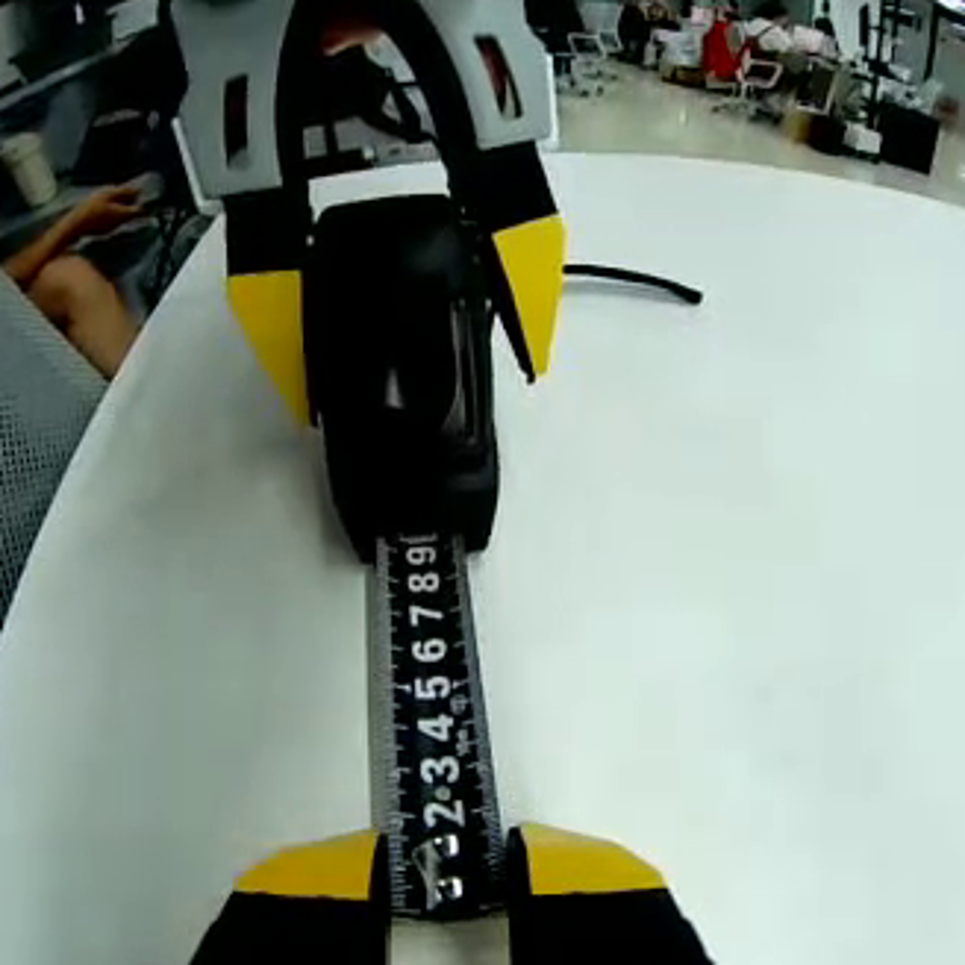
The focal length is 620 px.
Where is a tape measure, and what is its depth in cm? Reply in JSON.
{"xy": [433, 781], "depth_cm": 12.0}
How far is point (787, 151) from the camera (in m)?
2.864
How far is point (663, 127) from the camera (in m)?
3.006
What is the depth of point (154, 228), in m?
1.096
